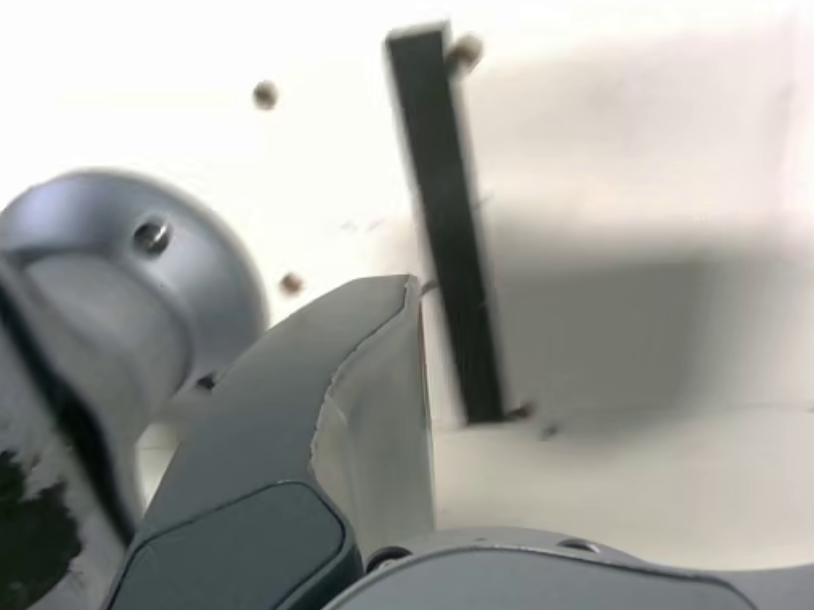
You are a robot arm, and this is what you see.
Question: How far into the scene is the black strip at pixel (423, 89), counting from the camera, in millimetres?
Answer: 191 millimetres

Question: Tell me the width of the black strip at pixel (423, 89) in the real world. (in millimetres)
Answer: 16 millimetres

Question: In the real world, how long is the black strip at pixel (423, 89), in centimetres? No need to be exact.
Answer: 15 centimetres

